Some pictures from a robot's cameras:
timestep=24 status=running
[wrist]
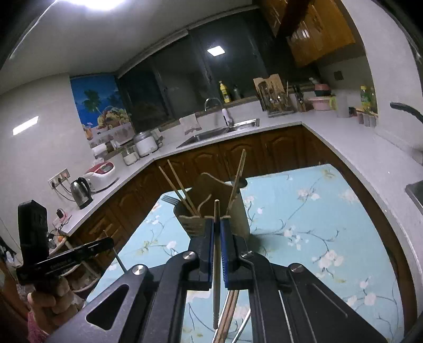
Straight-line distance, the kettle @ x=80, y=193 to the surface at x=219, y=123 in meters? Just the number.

1.584

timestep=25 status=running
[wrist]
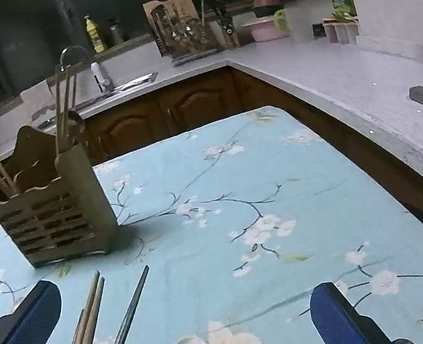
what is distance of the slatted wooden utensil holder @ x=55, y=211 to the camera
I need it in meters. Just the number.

0.327

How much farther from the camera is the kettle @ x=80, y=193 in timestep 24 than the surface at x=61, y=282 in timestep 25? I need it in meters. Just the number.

0.628

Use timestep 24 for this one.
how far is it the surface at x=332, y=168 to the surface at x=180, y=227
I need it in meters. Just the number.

0.607

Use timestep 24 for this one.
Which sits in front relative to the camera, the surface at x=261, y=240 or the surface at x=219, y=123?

surface at x=261, y=240

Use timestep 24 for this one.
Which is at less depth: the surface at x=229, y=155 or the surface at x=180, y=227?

surface at x=180, y=227

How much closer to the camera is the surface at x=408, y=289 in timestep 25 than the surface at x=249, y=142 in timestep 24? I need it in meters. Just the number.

1.093

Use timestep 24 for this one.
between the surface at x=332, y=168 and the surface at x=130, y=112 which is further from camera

surface at x=130, y=112

